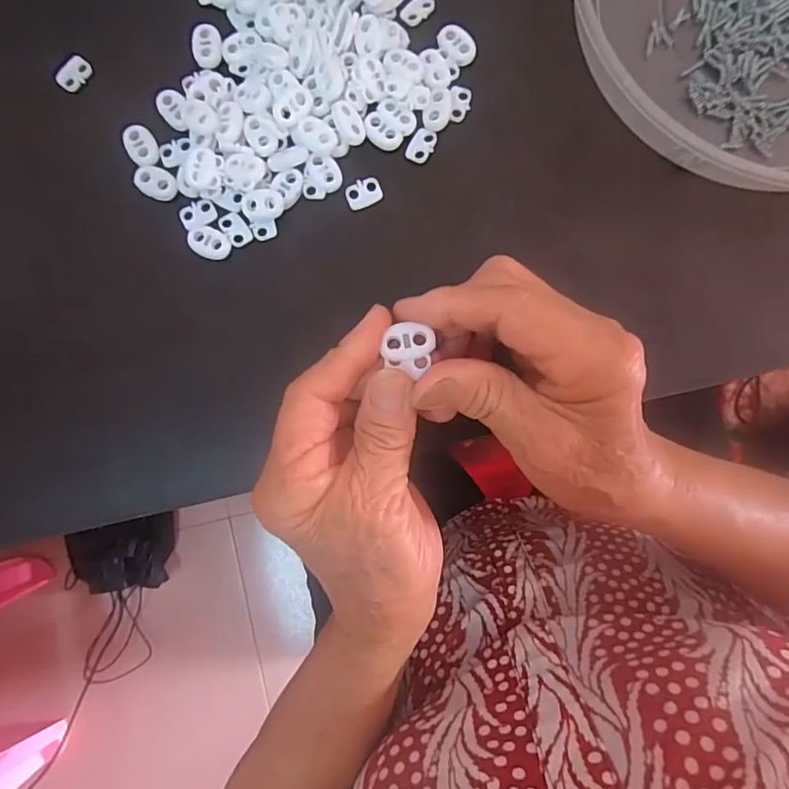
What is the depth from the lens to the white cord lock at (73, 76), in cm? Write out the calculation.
Edges: (87, 61), (61, 88)
True size across the line of sight ≈ 2.0 cm
Size in pixels = sqrt((87 - 61)^2 + (88 - 61)^2) = 37 px
Focal length ≈ 510 px
Distance from the camera = focal length * true size / size in pixels = 510 * 2.0 / 37 = 27.6 cm
